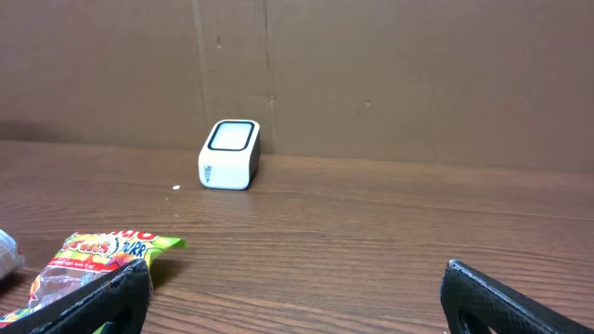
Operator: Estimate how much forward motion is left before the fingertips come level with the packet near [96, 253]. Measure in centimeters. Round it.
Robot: 17
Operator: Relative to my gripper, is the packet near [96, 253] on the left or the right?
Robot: left
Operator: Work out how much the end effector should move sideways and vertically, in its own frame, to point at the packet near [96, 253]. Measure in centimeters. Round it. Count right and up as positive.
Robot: -21, -14
